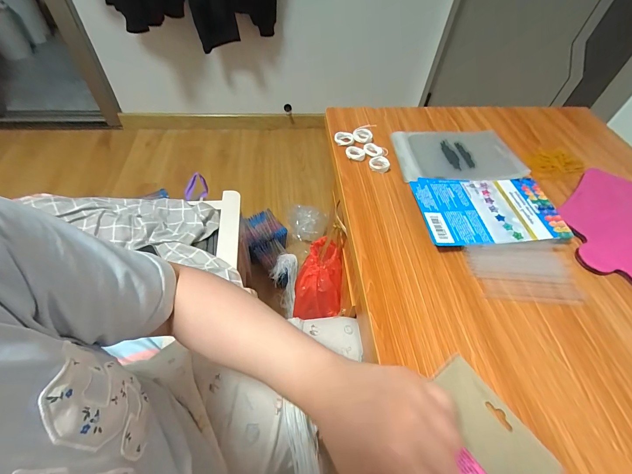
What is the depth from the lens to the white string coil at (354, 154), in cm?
51.2
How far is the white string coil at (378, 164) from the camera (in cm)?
49.4
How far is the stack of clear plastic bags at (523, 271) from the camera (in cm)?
38.6
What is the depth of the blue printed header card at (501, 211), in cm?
43.9
